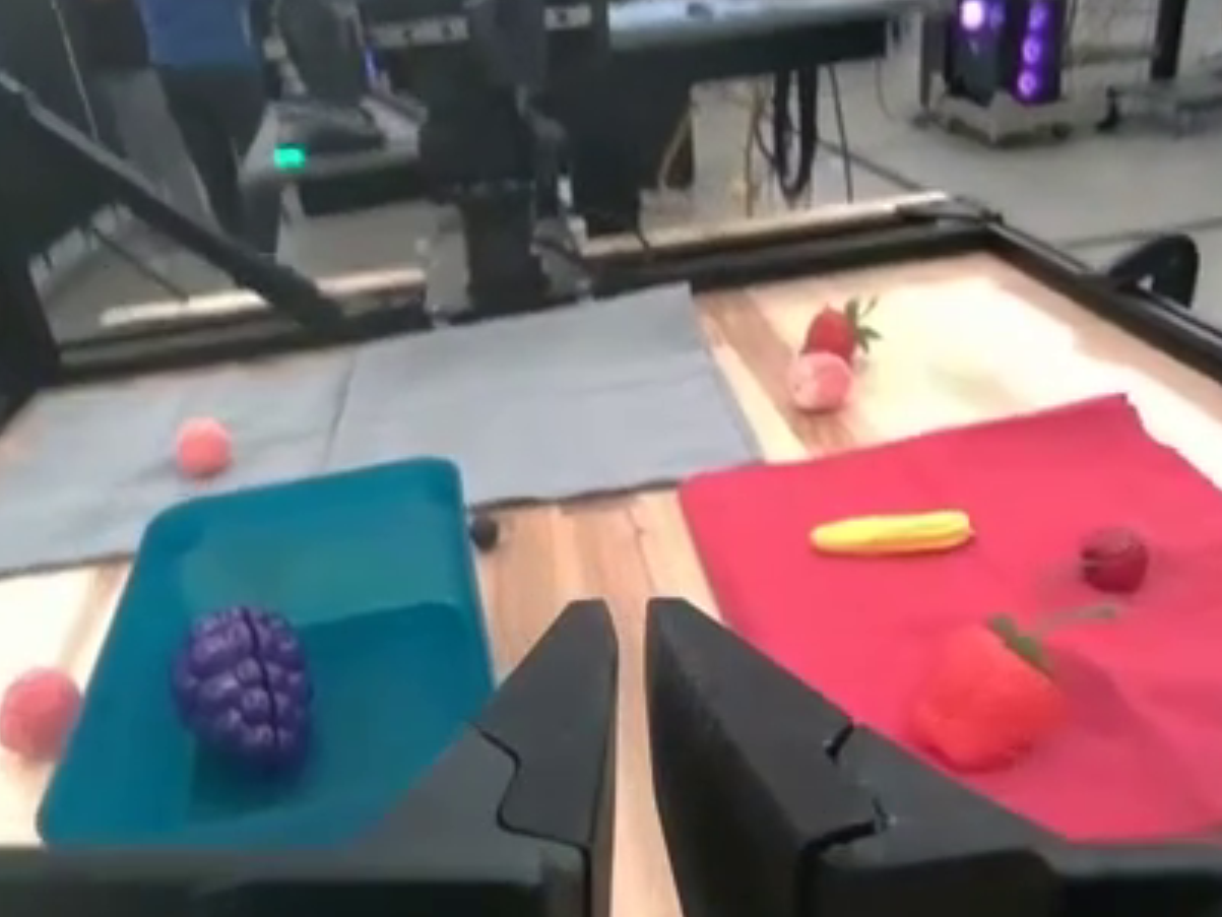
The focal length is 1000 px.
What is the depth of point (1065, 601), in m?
0.371
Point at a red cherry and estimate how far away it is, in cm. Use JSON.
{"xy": [1116, 555], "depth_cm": 37.2}
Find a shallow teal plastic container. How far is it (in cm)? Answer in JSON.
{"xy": [336, 549], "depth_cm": 41.8}
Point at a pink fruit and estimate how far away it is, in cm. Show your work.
Position in the image: (47, 699)
Endpoints: (16, 754), (57, 672)
Size in pixels = √((57 − 16)² + (754 − 672)²) = 92 px
True size ≈ 3.3 cm
Depth = focal length × true size / size in pixels = 1000 × 3.3 / 92 = 35.9 cm
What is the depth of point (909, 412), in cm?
52.9
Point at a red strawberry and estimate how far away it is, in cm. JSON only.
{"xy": [839, 336], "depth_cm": 58.6}
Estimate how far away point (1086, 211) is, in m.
3.286
